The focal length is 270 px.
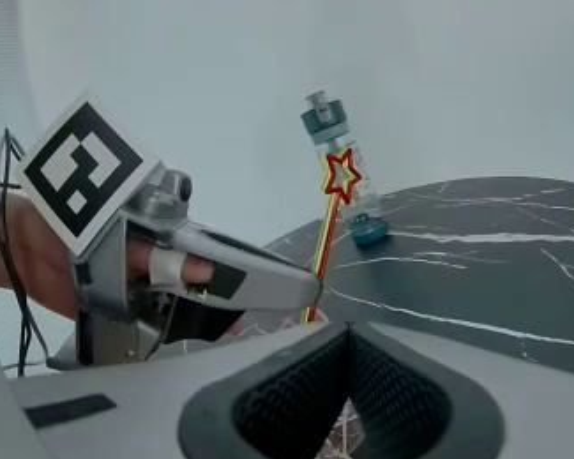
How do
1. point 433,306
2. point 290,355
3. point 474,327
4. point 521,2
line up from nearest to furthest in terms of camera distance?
point 290,355 < point 474,327 < point 433,306 < point 521,2

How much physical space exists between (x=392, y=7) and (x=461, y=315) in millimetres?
709

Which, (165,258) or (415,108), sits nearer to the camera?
(165,258)

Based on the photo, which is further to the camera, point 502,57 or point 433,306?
point 502,57

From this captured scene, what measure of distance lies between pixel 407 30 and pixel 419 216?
486mm

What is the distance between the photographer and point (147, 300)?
18.4 centimetres

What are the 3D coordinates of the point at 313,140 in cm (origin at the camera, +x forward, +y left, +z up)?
(41.0, -3.9, 14.2)

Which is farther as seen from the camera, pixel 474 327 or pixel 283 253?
pixel 283 253

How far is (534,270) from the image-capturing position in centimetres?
19.7

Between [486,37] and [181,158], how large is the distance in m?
1.003

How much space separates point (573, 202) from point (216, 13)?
994 millimetres

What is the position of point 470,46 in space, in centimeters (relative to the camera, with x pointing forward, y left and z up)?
(45.2, -43.2, 44.8)

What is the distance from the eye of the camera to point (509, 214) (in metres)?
0.292

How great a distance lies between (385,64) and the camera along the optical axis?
56.7cm

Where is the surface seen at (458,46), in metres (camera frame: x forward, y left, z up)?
(0.467, -0.404, 0.450)

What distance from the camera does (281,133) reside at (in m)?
0.751

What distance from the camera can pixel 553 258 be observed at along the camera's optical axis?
19.0 centimetres

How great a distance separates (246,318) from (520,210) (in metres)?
0.437

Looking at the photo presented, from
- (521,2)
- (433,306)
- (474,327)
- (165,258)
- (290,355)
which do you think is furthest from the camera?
(521,2)

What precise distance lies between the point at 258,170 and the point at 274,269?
0.688 metres

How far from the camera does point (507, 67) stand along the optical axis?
43.0 cm

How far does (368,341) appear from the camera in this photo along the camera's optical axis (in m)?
0.093

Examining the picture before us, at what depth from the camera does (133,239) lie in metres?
0.157
